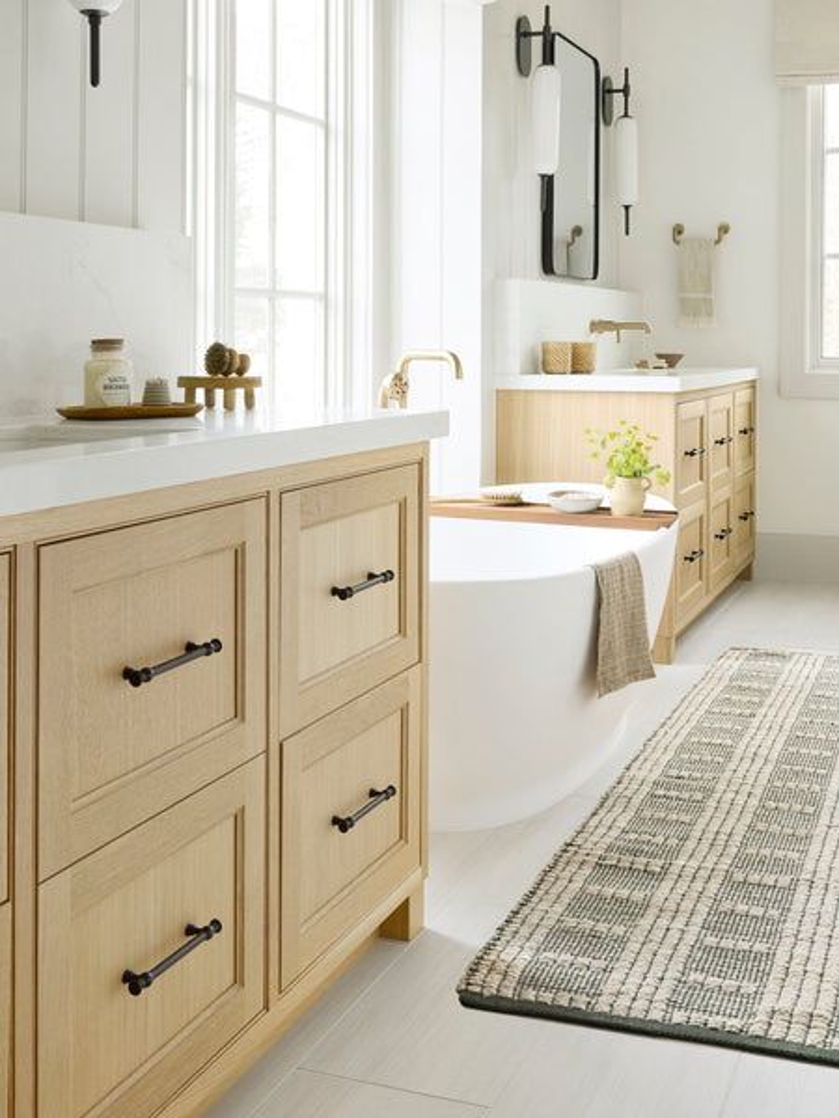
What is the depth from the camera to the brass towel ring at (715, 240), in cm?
583.2
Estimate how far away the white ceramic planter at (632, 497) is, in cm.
383.6
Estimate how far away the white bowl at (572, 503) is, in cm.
390.6
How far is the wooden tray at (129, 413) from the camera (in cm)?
197.0
